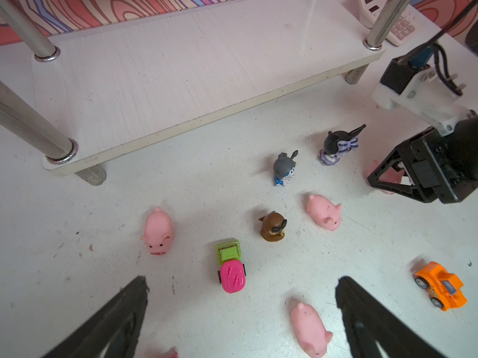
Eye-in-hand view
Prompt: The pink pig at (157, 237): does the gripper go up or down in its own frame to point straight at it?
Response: For pointing at the pink pig at (157, 237), the required vertical shift in the tool frame is down.

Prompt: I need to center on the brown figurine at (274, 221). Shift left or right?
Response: In the photo, the brown figurine at (274, 221) is found to the right of the gripper.

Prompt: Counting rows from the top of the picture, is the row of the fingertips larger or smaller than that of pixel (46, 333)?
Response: The row number is smaller for the fingertips.

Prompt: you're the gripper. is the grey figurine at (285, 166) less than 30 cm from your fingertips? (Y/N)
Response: Y.

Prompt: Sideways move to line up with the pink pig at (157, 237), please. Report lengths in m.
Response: Measured sideways from the fingers, the position of the pink pig at (157, 237) is 0.094 m to the left.

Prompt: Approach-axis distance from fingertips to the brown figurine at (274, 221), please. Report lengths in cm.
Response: Along the gripper's pointing direction, the brown figurine at (274, 221) lies ahead of the fingertips by 11.5 cm.

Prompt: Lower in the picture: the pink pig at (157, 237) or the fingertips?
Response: In the picture, the fingertips appear lower than the pink pig at (157, 237).

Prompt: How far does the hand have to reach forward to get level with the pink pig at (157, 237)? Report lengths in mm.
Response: Along where the gripper points, the separation between its tips and the pink pig at (157, 237) is 110 mm.

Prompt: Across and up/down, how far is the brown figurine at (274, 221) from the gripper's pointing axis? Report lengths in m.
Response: The in-plane displacement from the gripper axis to the brown figurine at (274, 221) amounts to 0.037 m to the right and 0.056 m down.

